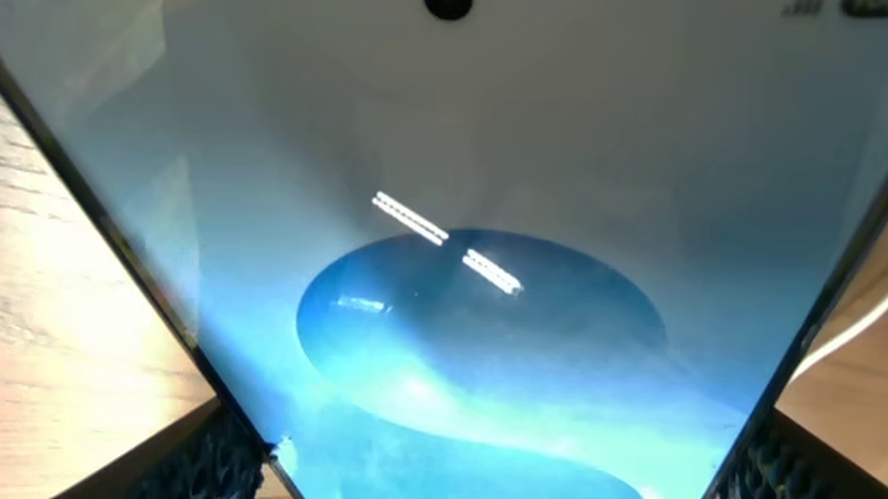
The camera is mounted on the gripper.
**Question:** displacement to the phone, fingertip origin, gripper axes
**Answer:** The phone is 0.0 cm to the left, 5.2 cm up and 1.5 cm back.

